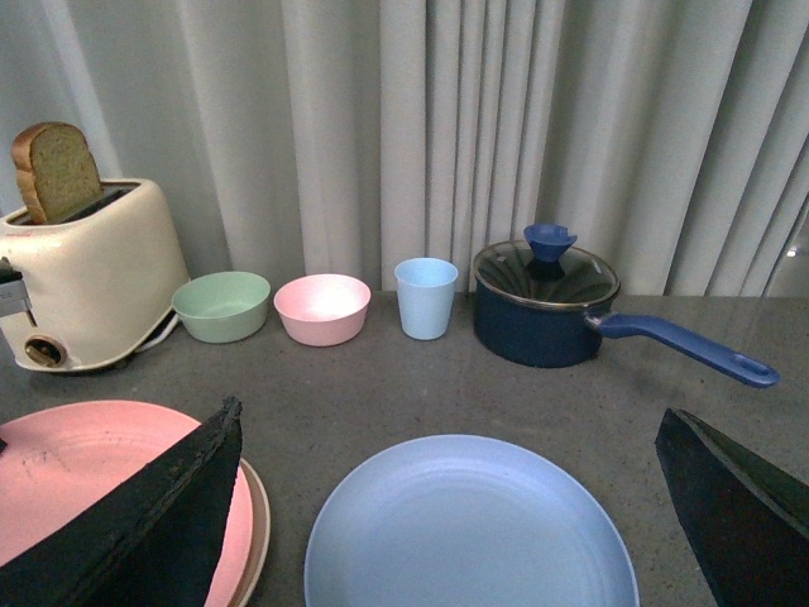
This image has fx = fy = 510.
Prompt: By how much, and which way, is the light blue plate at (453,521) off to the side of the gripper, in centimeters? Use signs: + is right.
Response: 2.9

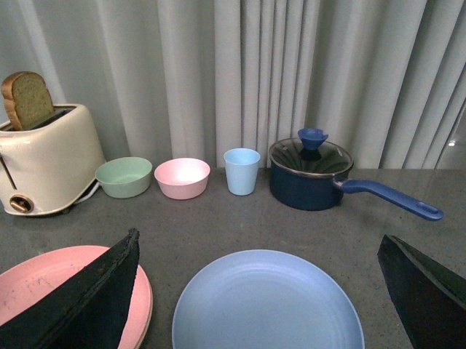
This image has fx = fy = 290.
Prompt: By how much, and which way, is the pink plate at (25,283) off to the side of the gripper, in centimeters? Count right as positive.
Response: -29.2

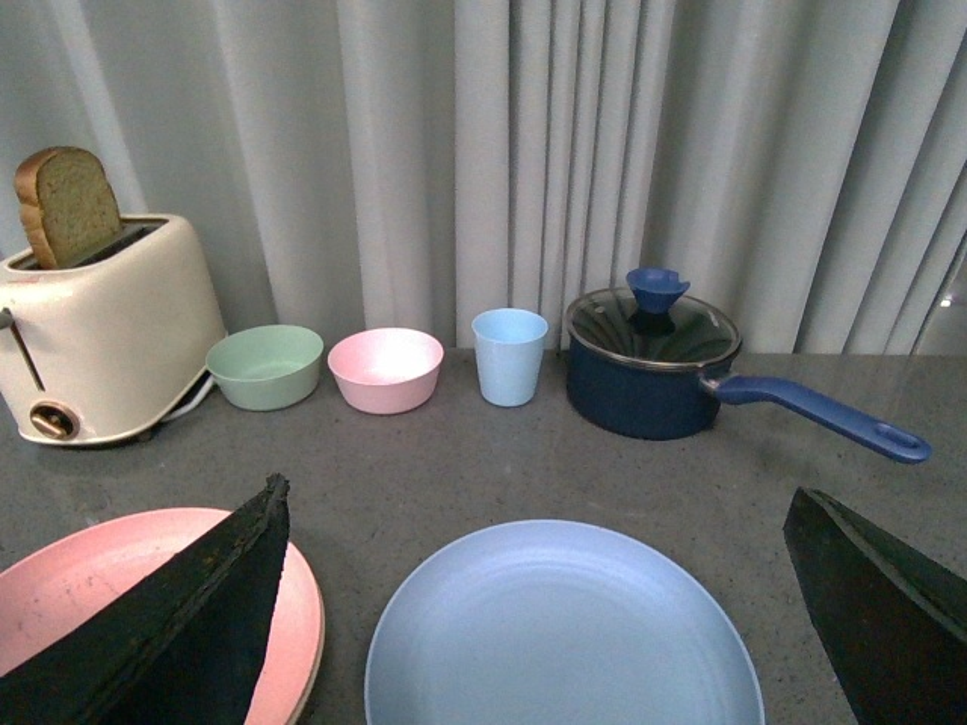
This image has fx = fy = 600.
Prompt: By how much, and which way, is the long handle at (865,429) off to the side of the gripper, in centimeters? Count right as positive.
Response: 26.6

